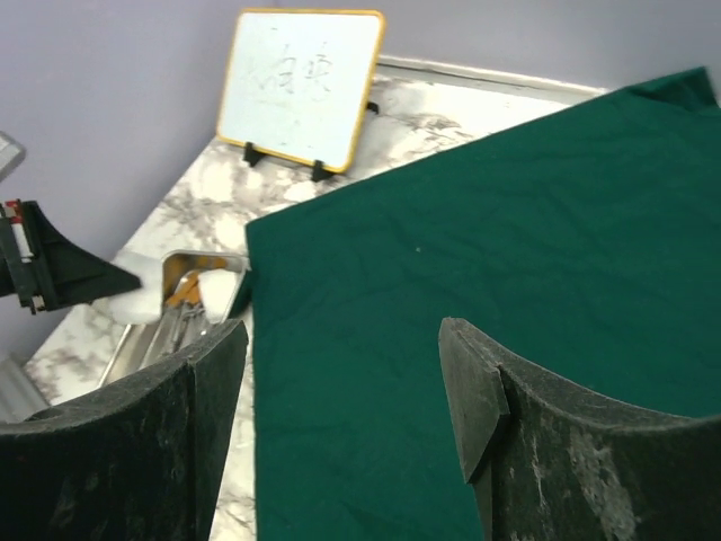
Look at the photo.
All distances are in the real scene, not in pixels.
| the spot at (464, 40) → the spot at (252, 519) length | 66.6 centimeters |
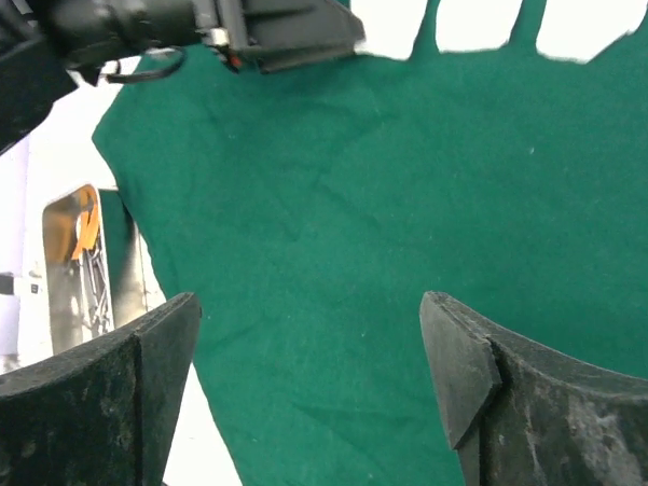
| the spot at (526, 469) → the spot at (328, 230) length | 25.9 centimeters |
